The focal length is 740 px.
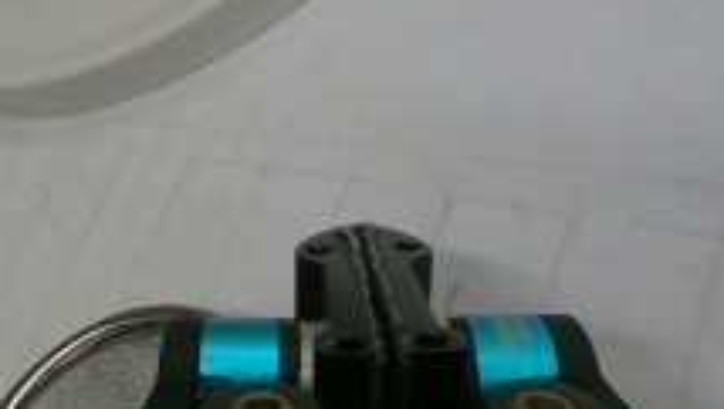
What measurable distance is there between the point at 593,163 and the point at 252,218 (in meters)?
0.06

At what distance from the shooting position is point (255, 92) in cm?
15.1

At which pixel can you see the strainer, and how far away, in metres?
(72, 407), 0.124 metres

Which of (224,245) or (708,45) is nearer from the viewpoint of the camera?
(708,45)

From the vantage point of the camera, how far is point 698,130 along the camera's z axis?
0.11m

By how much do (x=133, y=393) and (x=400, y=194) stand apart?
0.06 metres

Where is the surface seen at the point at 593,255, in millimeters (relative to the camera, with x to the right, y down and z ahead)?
(32, 7, 106)

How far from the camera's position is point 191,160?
150mm

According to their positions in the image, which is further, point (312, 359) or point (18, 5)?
point (18, 5)

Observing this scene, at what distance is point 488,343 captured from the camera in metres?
0.08

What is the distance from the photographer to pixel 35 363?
0.14 metres

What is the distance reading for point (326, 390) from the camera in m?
0.07

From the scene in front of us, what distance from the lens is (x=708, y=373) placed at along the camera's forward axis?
3.64 inches

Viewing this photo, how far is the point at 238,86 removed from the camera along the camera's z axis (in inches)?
6.08

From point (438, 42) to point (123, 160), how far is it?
0.238ft

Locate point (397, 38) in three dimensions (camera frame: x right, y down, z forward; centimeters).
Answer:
(0.6, -3.1, 14.1)

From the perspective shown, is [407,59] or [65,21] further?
[65,21]
